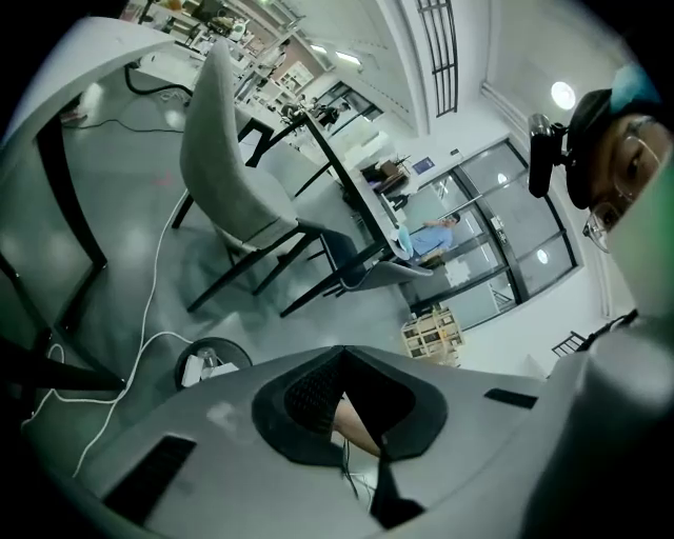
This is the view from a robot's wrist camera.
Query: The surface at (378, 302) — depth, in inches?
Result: Maybe 86.4in.
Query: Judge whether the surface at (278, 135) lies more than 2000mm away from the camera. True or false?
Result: False.
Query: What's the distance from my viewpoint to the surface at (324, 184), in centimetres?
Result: It's roughly 277.6cm from the lens.
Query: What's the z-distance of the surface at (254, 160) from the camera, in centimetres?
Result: That's 55.2cm.
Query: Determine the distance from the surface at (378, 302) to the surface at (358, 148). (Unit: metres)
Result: I get 3.499m.
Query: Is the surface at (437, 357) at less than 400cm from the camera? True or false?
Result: True.
